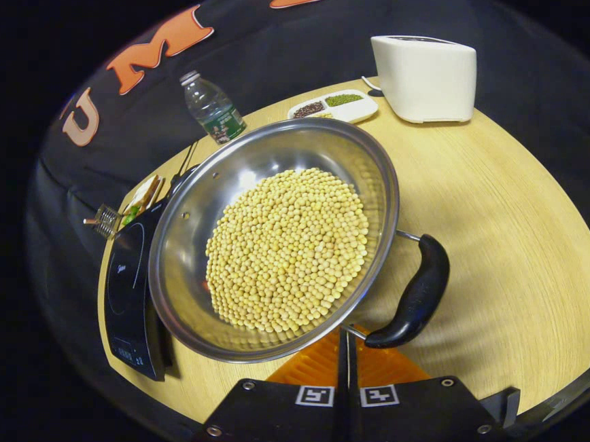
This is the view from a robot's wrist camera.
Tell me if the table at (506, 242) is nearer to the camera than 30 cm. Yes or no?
yes
